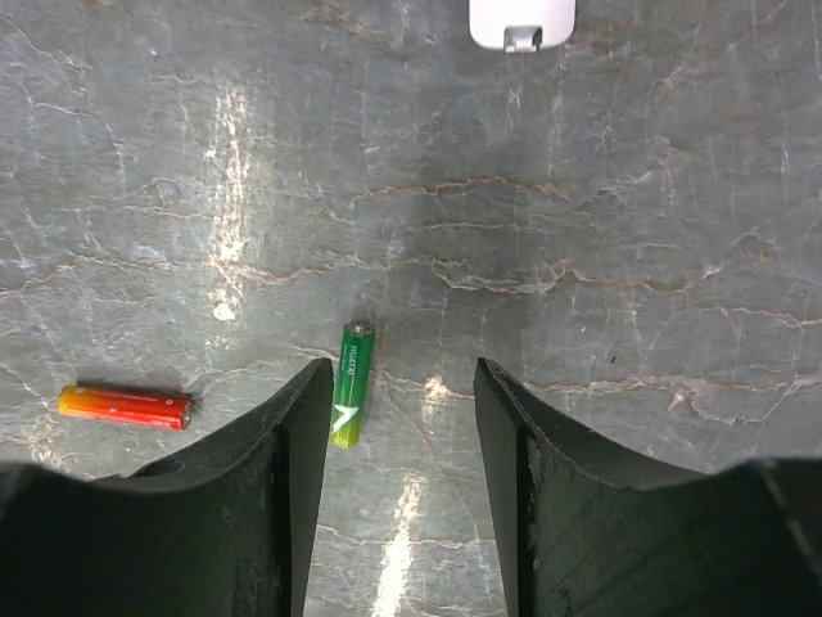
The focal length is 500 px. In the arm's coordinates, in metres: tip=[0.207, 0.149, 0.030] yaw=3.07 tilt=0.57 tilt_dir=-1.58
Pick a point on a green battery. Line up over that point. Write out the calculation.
Green battery: at (357, 334)
Going straight down, the gripper lands at: (403, 345)
Error right in the image ~ -0.014 m
Error up in the image ~ 0.007 m
Image right, in the arm's axes = (cos(yaw), sin(yaw)) = (cos(3.07), sin(3.07)) = (-0.997, 0.072)
Image up, in the arm's axes = (-sin(yaw), cos(yaw)) = (-0.072, -0.997)
Move = error right * image right + error up * image up = -0.014 * (-0.997, 0.072) + 0.007 * (-0.072, -0.997) = (0.013, -0.008) m
New position = tip + move = (0.207, 0.149) + (0.013, -0.008) = (0.220, 0.141) m
Length of the move = sqrt(0.013**2 + (-0.008)**2) = 0.015 m
Lined up before moving (within 0.02 m)? 0.015 < 0.02, so yes
